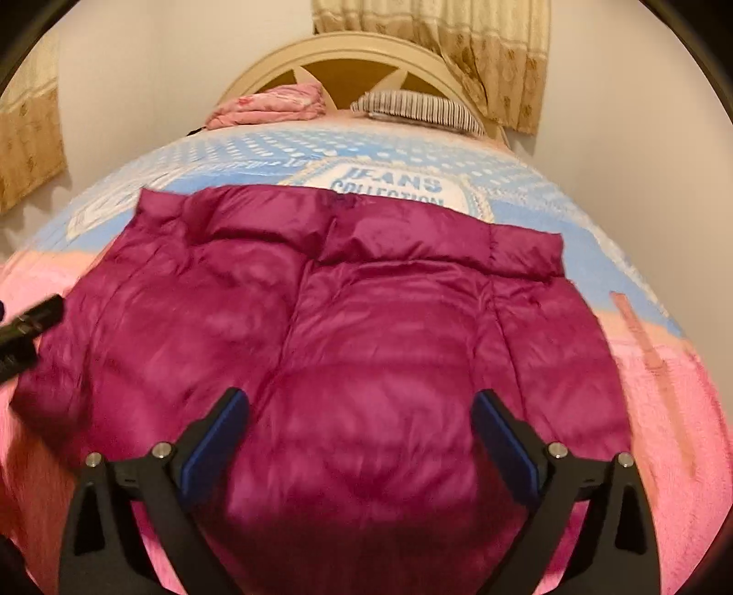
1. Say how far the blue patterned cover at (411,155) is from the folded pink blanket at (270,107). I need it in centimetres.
About 88.6 cm apart.
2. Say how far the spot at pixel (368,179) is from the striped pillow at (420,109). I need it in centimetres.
About 99.3 cm apart.
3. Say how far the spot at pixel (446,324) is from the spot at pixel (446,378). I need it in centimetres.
About 4.0 cm apart.
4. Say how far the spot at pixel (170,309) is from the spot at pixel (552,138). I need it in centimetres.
About 201.2 cm apart.
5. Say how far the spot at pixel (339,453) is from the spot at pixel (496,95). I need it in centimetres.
About 176.5 cm apart.
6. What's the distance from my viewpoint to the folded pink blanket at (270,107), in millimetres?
The camera is 989 mm from the folded pink blanket at (270,107).
